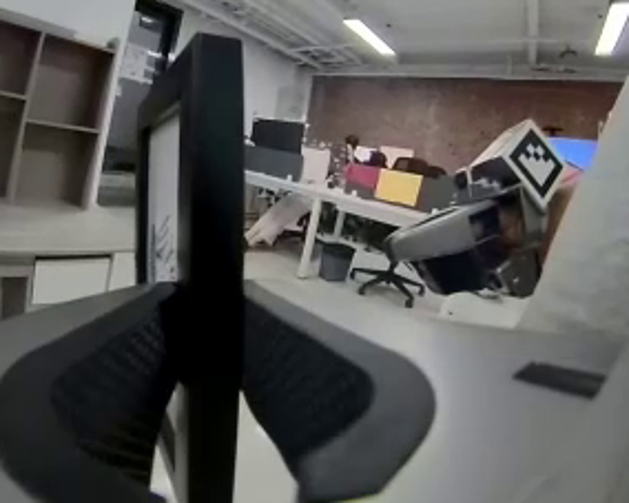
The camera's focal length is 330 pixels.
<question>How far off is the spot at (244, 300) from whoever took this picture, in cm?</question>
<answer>11.1 cm.</answer>
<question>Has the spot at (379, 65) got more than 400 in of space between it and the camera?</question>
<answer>No.</answer>
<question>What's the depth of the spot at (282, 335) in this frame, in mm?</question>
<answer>Close to 98 mm.</answer>
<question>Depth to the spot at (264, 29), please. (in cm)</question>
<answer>Around 390.0 cm.</answer>
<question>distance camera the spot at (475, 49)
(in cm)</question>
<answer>Roughly 428.4 cm.</answer>
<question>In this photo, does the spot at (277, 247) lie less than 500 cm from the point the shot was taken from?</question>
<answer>Yes.</answer>
